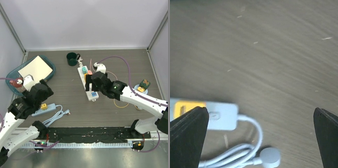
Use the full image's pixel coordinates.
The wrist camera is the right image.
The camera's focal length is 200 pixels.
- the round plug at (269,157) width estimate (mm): 35
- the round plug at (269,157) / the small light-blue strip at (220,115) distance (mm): 112
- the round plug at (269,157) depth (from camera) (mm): 348
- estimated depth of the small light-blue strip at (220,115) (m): 0.325
